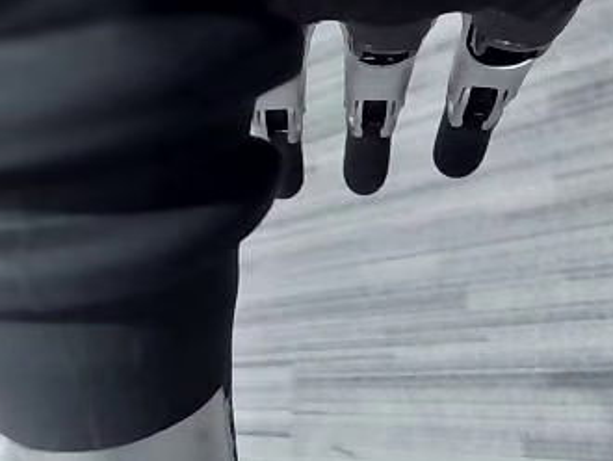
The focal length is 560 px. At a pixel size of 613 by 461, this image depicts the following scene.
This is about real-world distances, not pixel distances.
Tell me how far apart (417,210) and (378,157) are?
0.589 metres

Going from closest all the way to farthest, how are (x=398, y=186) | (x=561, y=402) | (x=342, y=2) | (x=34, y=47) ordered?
(x=34, y=47)
(x=342, y=2)
(x=561, y=402)
(x=398, y=186)

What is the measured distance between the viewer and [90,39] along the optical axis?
0.044 m

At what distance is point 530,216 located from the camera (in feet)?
2.207

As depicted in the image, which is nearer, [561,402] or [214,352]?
[214,352]

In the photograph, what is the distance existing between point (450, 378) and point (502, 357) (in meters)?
0.064

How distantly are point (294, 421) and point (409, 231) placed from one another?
30.6 cm

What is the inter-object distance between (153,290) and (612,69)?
746 millimetres

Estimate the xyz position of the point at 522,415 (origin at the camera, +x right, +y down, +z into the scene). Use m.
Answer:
(0.236, 0.202, 0.601)

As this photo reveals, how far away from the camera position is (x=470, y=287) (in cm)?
68.4

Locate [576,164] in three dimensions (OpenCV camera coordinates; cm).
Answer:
(30.6, -7.2, 66.4)

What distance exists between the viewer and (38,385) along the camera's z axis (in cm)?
5.5

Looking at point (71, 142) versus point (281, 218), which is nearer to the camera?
point (71, 142)

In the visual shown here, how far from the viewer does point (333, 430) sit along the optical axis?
72.3cm

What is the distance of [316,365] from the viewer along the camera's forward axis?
77.1cm

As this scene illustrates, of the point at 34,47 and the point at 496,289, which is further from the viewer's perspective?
the point at 496,289

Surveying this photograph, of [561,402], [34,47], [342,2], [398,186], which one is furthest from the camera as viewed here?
[398,186]

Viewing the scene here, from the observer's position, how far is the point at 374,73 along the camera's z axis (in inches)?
6.07

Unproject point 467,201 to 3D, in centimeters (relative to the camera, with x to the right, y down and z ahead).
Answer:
(20.2, -3.4, 72.6)

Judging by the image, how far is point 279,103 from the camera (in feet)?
0.484

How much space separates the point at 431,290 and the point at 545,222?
0.151 meters

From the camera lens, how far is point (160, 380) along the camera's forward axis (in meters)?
0.057
